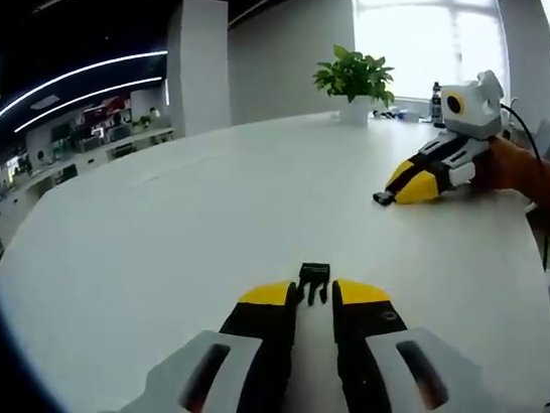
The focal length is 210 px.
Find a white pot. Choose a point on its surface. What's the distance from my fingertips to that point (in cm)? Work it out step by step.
Where the fingertips would meet: at (303, 264), depth ~ 12.4 cm
White pot: at (355, 111), depth ~ 85.3 cm
Ahead = object depth - fingertip depth = 85.3 - 12.4 = 72.9 cm
Right of the fingertips ~ 20.4 cm
Down from the fingertips ~ -35.1 cm
Distance = sqrt(ahead**2 + right**2 + down**2) = sqrt(72.9**2 + 20.4**2 + (-35.1)**2) = 83.4 cm
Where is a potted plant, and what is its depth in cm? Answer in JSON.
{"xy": [360, 78], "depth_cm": 78.4}
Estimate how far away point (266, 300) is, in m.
0.085
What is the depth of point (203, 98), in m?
2.136
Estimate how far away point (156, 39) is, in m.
2.469
